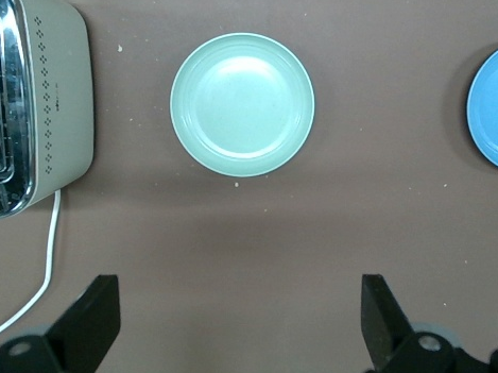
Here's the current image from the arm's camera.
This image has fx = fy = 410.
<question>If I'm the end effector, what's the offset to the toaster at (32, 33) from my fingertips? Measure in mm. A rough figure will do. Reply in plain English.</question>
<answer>Approximately 230 mm left, 135 mm up and 263 mm forward.</answer>
